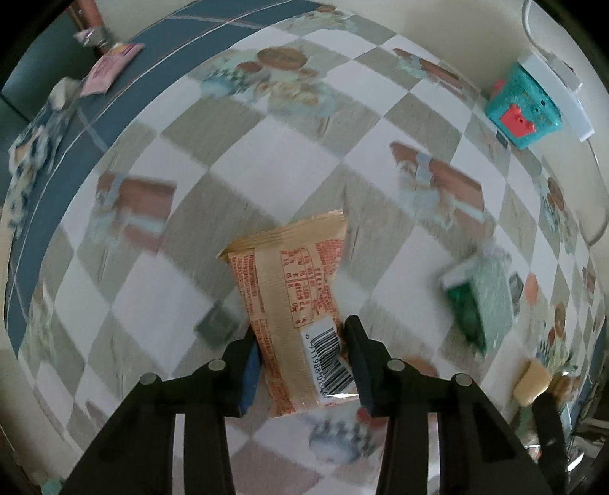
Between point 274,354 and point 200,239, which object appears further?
point 200,239

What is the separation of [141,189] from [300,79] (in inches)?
6.21

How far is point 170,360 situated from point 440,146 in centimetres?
26.1

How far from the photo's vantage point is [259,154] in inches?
5.70

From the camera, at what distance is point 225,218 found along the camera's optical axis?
13.8 centimetres

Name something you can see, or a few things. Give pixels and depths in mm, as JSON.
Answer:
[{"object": "orange packet", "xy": [293, 305], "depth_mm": 97}]

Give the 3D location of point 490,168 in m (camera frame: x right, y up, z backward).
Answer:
(0.181, 0.091, -0.159)

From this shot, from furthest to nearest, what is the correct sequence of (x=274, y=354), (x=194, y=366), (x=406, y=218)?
(x=406, y=218), (x=194, y=366), (x=274, y=354)

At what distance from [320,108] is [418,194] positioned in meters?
0.10

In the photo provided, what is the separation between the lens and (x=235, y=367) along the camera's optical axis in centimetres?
7.8

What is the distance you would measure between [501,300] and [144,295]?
0.24m

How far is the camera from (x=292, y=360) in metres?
0.10

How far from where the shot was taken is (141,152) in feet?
0.46

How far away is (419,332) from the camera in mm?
136

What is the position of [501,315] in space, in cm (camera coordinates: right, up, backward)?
(13.5, -3.6, -11.4)

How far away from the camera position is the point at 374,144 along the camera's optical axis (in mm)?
151

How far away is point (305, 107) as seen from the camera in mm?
152

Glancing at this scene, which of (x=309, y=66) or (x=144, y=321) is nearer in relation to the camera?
(x=144, y=321)
